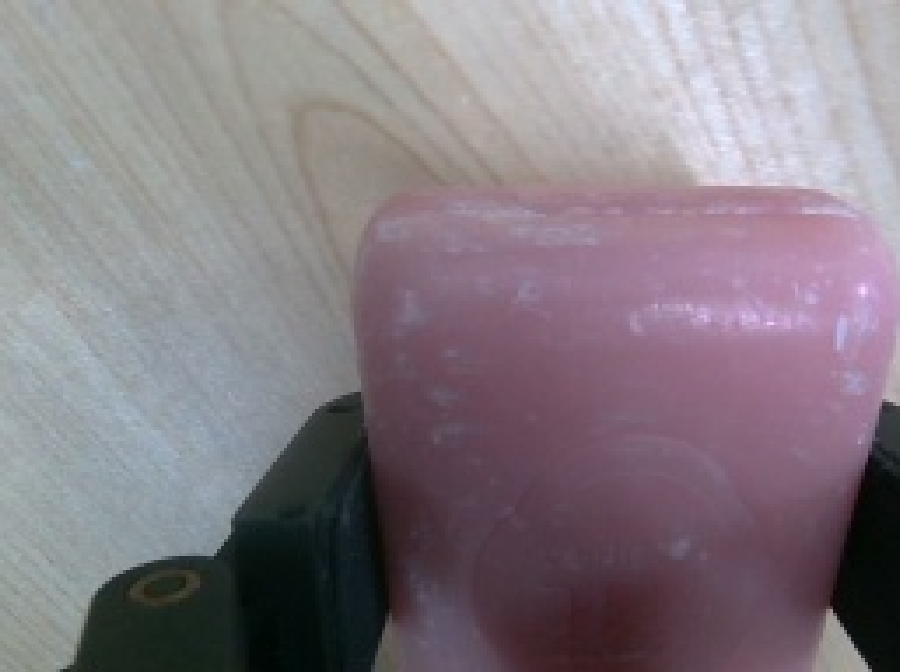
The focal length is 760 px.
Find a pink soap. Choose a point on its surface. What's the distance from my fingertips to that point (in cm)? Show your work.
Where the fingertips would meet: pixel (619, 463), depth: about 11.2 cm
Pink soap: pixel (628, 341), depth: about 6.5 cm
Forward = object depth - fingertip depth = 6.5 - 11.2 = -4.7 cm
Right of the fingertips: about -0.3 cm
Down from the fingertips: about -1.3 cm
Total distance = sqrt(forward^2 + right^2 + down^2) = sqrt((-4.7)^2 + (-0.3)^2 + (-1.3)^2) = 4.9 cm
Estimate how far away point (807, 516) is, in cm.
7.6
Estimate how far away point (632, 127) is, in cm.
10.3
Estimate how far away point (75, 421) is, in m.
0.111
